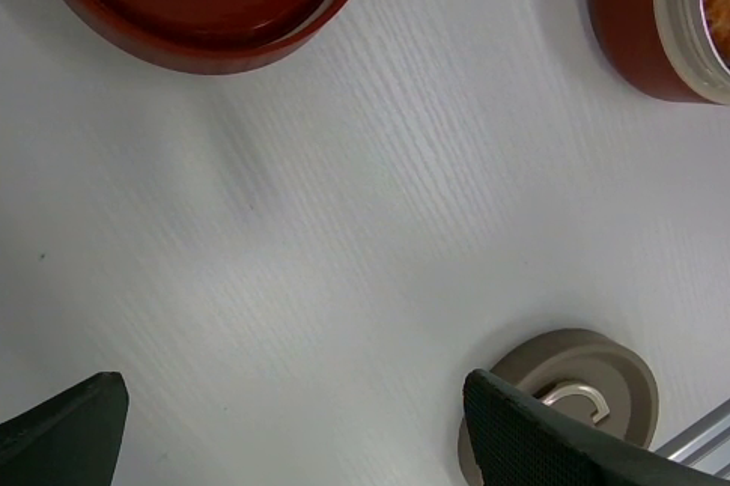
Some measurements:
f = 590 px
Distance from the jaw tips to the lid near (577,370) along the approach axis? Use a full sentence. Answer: Along the tool axis, the lid near (577,370) sits beyond the tool tip by 9.5 cm.
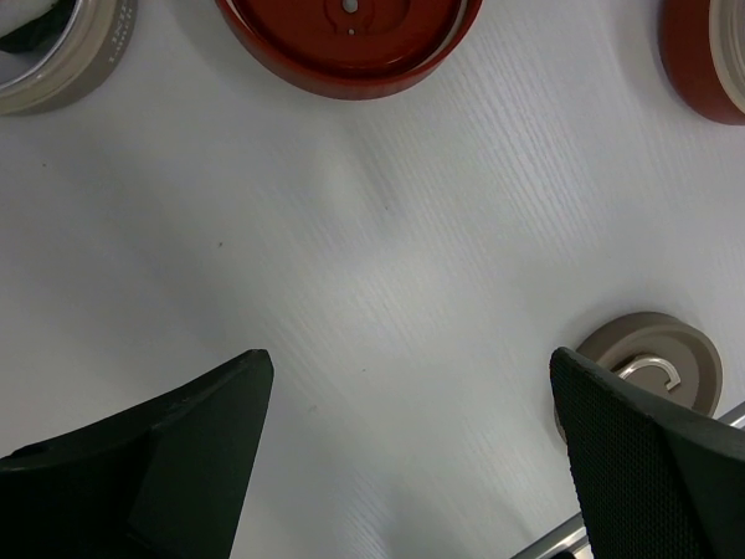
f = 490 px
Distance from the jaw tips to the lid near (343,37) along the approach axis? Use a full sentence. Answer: Along the tool axis, the lid near (343,37) sits beyond the tool tip by 13.0 cm.
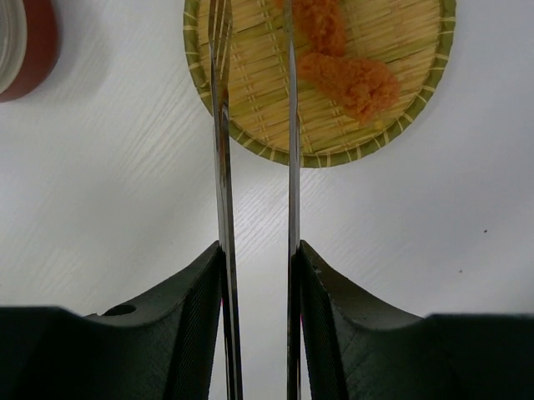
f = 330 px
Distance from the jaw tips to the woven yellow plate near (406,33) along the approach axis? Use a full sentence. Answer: Along the tool axis, the woven yellow plate near (406,33) sits beyond the tool tip by 14.9 cm.
